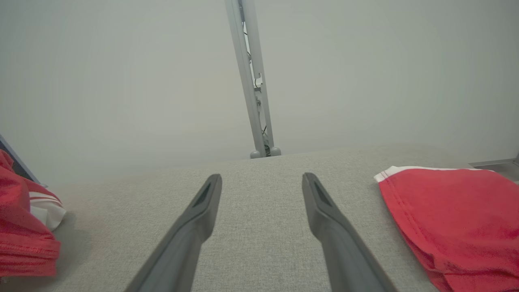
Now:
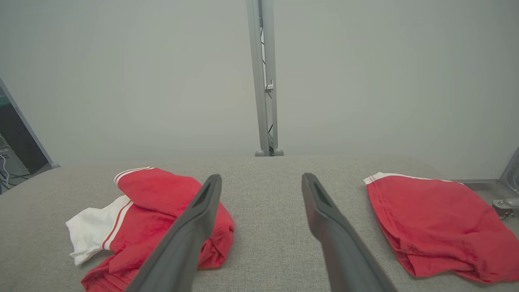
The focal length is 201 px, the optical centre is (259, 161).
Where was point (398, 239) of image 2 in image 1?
[430, 255]
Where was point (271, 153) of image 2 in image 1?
[268, 153]
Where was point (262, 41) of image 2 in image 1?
[244, 32]
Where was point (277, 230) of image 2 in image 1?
[273, 251]
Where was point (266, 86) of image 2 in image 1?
[255, 85]
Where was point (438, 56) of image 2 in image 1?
[439, 30]
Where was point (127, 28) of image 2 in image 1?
[99, 34]
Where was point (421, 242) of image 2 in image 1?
[460, 256]
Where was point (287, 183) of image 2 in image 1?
[284, 189]
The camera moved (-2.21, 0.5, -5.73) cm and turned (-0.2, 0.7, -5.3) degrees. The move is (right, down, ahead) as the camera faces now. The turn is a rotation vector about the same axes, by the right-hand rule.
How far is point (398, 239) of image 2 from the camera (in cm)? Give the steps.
Match in image 1: (430, 255)
Lens distortion: too large to triangulate
Estimated depth ≈ 23.1 cm
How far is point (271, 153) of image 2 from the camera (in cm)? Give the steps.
Match in image 1: (268, 153)
Lens distortion: small
Without the rotation = (268, 153) rotated by (0.2, -0.7, 5.3) degrees = (266, 153)
Shift in x = 266 - 271 = -5 px, too small to triangulate
Estimated depth ≈ 83.1 cm
